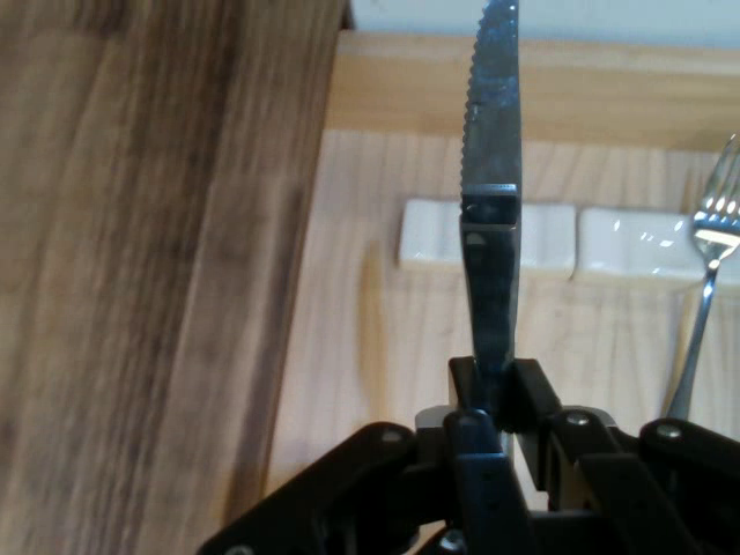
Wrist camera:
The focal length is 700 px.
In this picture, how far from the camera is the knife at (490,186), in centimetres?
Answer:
approximately 15.1 cm
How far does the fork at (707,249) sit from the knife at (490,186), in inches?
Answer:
approximately 12.0 in
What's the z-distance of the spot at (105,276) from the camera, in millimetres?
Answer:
approximately 346 mm
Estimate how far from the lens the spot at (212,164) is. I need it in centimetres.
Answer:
approximately 35.7 cm
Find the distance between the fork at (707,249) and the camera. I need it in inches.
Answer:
approximately 16.0 in
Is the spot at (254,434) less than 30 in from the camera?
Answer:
yes
